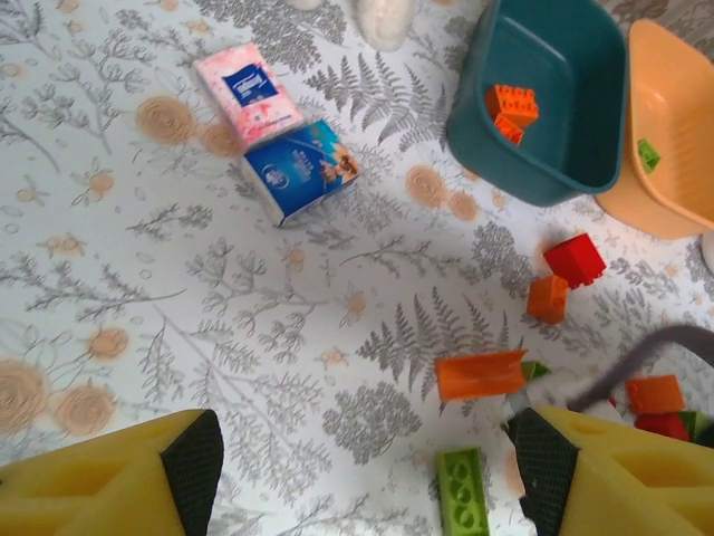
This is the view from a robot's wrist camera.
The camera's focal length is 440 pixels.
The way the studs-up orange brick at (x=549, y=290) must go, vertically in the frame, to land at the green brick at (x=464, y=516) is down.
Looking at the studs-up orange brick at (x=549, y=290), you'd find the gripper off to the left in this shot.
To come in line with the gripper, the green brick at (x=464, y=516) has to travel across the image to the left.
